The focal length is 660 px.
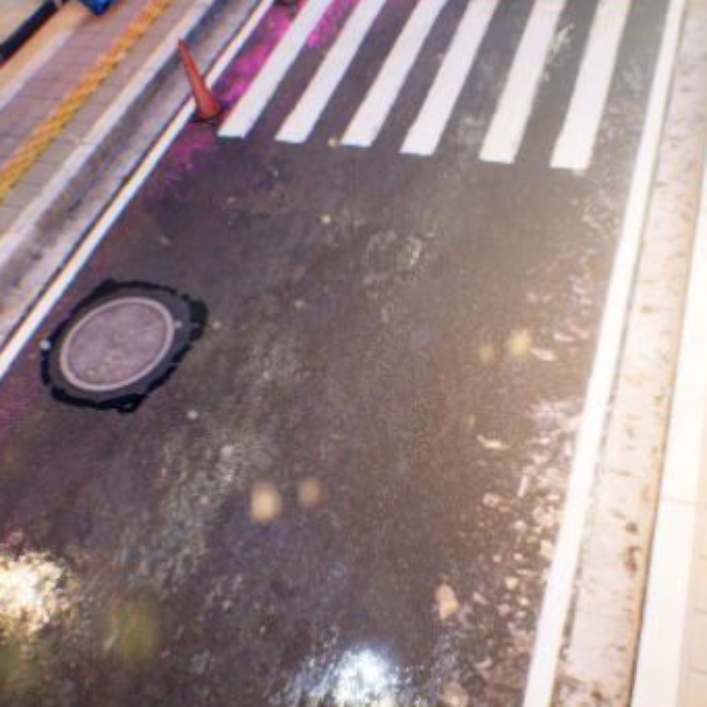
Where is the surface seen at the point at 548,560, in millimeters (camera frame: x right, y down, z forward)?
(1316, 1403, 4249)

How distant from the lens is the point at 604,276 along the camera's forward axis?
560 cm

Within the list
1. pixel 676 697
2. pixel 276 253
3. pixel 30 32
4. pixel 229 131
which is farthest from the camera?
pixel 30 32

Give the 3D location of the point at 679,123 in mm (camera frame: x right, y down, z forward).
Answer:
(3244, -2252, 6546)

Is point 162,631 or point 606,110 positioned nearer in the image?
point 162,631

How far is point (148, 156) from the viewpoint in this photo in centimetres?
788

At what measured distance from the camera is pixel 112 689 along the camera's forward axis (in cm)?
434

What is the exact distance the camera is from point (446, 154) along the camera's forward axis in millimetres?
6945

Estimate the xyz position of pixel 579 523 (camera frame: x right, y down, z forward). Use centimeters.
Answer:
(156, 118, 436)

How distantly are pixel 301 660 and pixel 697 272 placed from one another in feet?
13.7

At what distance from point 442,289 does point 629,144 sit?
8.28 feet

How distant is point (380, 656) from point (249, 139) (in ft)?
18.8

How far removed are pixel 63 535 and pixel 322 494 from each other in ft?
6.58

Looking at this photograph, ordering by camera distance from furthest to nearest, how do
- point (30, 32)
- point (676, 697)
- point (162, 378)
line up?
point (30, 32), point (162, 378), point (676, 697)

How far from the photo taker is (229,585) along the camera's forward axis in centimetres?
461

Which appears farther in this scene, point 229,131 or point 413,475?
point 229,131

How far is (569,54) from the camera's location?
7574 millimetres

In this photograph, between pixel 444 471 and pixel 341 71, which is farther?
pixel 341 71

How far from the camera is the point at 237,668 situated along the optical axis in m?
4.25

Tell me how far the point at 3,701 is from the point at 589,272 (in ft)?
17.9

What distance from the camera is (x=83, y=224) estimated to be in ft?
24.1

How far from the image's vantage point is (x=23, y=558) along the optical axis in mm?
5079

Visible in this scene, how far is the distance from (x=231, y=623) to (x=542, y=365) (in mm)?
2999
